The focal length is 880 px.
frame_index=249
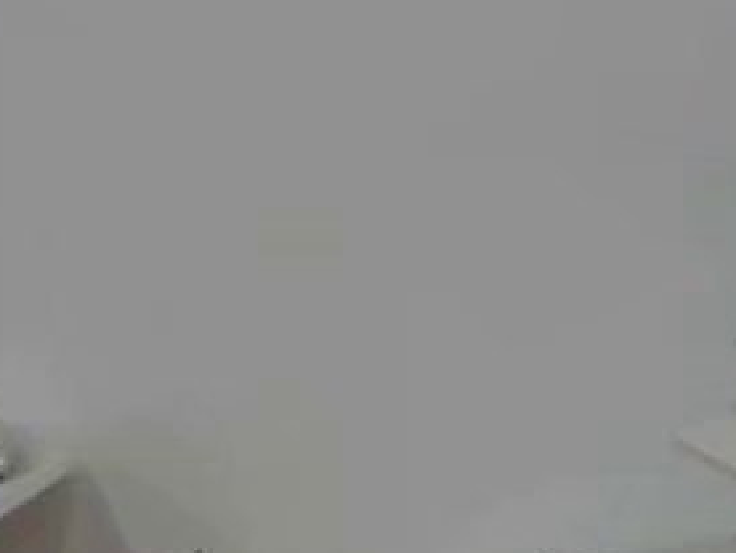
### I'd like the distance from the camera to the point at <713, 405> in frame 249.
The point at <713, 405> in frame 249 sits about 68.5 centimeters away.

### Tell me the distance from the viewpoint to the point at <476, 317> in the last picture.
About 69.9 centimeters.

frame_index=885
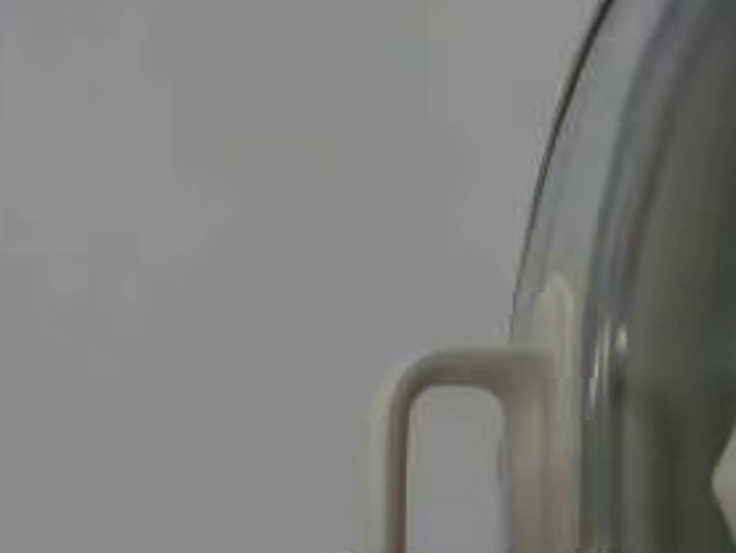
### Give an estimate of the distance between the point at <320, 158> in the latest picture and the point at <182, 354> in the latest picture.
Approximately 14.4 centimeters.

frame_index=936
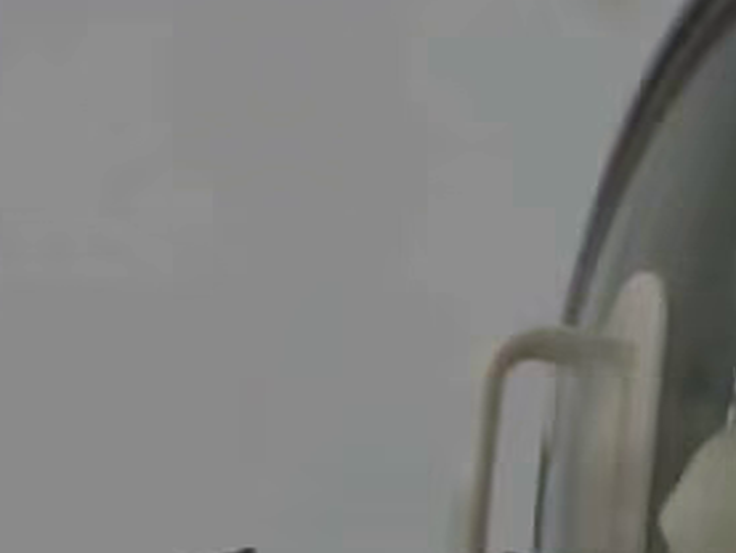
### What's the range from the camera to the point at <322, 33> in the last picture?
It's roughly 57.4 centimeters from the lens.

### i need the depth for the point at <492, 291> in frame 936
Close to 54.8 centimeters.

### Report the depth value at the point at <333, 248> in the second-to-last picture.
Close to 52.6 centimeters.

